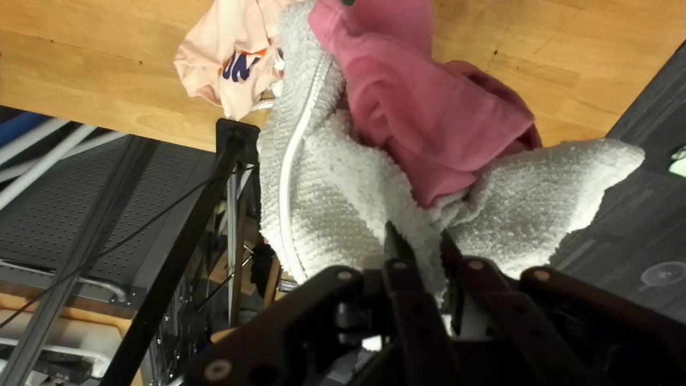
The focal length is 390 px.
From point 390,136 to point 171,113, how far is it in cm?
60.7

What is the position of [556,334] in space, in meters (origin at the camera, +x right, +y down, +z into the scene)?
(0.048, 0.031, 0.089)

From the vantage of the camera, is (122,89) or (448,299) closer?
(448,299)

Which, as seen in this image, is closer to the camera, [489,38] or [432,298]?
[432,298]

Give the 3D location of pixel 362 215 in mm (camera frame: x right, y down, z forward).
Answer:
(8, 9, 172)

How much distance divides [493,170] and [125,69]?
64.6 centimetres

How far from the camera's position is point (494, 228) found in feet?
0.55

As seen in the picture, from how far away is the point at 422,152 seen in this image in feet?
0.55

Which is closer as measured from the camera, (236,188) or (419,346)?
(419,346)

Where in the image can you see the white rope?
(283,201)

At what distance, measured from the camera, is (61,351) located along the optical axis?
964 mm

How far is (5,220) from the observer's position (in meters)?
1.11

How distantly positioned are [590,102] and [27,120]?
143.5 centimetres

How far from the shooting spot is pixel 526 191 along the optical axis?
170mm

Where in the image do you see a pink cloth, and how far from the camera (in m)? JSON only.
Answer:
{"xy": [429, 118], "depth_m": 0.169}

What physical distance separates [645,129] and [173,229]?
1.80 metres

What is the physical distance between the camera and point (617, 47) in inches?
21.15

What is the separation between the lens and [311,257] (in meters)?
0.17

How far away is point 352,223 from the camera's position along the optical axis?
0.566ft
